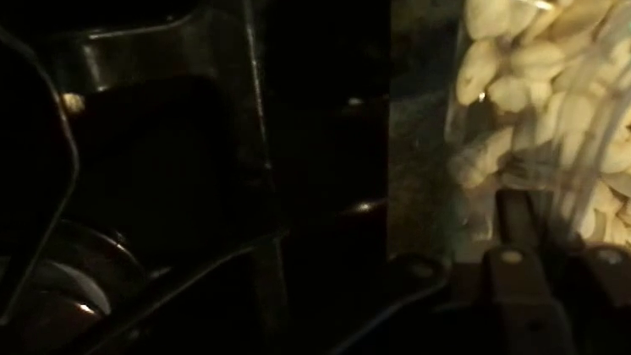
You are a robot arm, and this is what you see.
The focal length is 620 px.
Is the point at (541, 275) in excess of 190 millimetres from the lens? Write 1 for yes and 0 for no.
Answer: 0
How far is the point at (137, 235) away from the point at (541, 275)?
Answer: Around 194 millimetres
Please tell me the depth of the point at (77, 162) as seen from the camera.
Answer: Around 187 millimetres
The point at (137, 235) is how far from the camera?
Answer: Around 271 millimetres
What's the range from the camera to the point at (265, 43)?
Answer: Around 246 millimetres
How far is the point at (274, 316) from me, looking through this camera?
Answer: Around 311 millimetres
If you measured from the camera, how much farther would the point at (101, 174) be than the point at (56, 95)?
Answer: Around 71 millimetres
